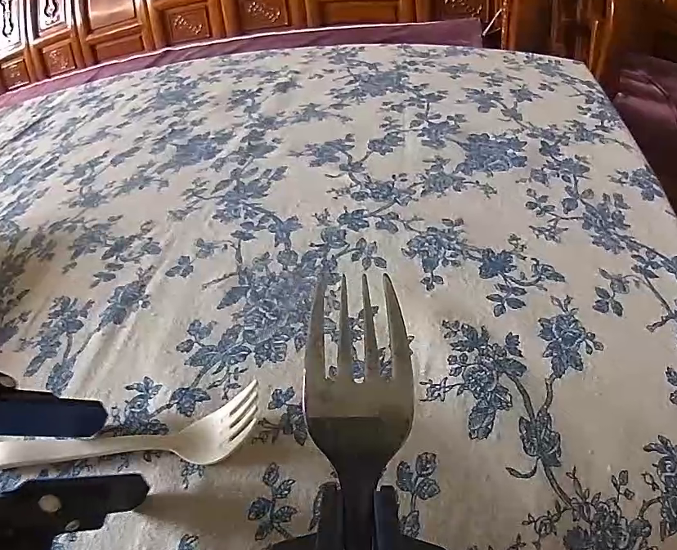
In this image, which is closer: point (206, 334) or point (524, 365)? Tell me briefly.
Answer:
Measured from the camera, the closer of point (206, 334) and point (524, 365) is point (524, 365).
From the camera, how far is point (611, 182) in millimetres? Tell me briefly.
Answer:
In this image, the depth of point (611, 182) is roughly 312 mm.
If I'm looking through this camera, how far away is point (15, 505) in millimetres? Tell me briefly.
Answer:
Point (15, 505) is at a depth of 119 mm.
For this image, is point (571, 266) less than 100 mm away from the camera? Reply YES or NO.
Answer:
NO
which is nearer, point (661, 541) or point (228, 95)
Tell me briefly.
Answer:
The nearer to the camera, of point (661, 541) and point (228, 95), is point (661, 541).
